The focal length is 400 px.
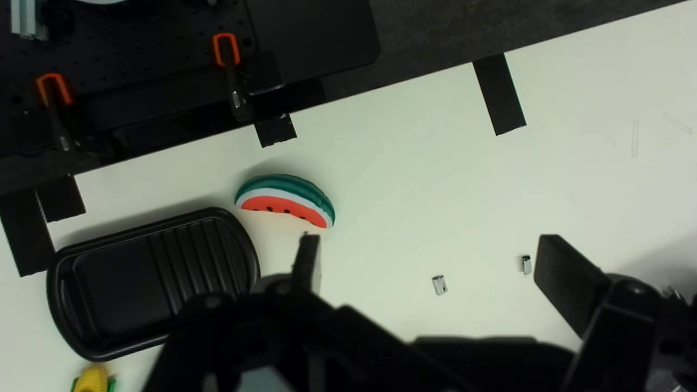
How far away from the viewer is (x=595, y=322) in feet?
0.31

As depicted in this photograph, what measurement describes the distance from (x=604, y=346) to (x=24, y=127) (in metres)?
0.60

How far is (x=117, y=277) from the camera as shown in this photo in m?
0.52

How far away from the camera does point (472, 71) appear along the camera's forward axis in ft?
1.79

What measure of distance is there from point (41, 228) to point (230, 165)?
246 mm

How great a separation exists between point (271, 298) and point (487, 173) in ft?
1.65

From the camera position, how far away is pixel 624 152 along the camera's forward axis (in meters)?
0.58

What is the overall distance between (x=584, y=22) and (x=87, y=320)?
4.859 ft

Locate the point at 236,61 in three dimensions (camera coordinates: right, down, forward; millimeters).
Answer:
(-137, -163, 484)

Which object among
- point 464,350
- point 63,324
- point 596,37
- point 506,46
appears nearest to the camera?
point 464,350

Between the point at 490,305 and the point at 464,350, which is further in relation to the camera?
the point at 490,305

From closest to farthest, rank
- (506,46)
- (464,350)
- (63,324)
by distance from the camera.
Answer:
(464,350) < (63,324) < (506,46)

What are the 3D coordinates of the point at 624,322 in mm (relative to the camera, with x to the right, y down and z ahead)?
(64, 29, 93)

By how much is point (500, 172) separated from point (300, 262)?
0.49 meters

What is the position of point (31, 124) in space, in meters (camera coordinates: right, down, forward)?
(-0.377, -0.085, 0.473)

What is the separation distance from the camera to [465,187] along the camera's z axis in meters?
0.56

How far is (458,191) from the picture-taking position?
0.56 m

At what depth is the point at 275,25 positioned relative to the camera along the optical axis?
19.63 inches

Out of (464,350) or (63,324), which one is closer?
(464,350)

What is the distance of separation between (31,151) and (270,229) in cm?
29.7

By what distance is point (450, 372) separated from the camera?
0.250ft

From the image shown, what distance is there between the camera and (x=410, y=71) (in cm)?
121.1
